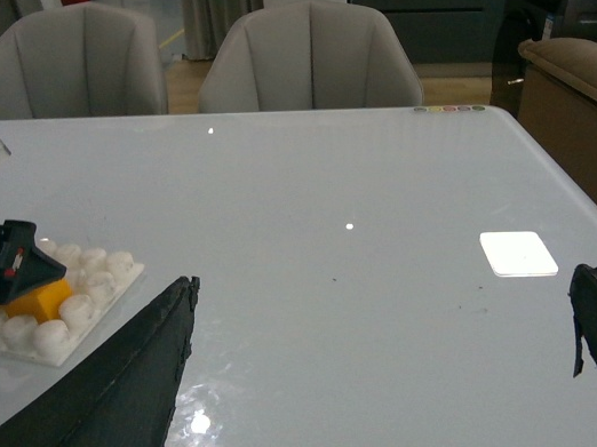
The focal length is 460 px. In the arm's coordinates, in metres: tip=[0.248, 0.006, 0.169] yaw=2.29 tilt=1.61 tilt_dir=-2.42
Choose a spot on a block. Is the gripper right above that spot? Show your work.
Block: at (39, 301)
Spot straight below the gripper: below the picture
Error right in the picture ≈ -0.264 m
Error up in the picture ≈ 0.215 m
Picture right, in the arm's axes = (cos(yaw), sin(yaw)) = (cos(2.29), sin(2.29)) = (-0.659, 0.752)
Picture up, in the arm's axes = (-sin(yaw), cos(yaw)) = (-0.752, -0.659)
Move = error right · picture right + error up · picture up = -0.264 · (-0.659, 0.752) + 0.215 · (-0.752, -0.659) = (0.012, -0.340) m
New position = tip + move = (0.248, 0.006) + (0.012, -0.340) = (0.260, -0.334) m
Distance to move = √(0.012² + (-0.340)²) = 0.340 m
Lined up (within 0.02 m)? 0.340 ≥ 0.02, so no
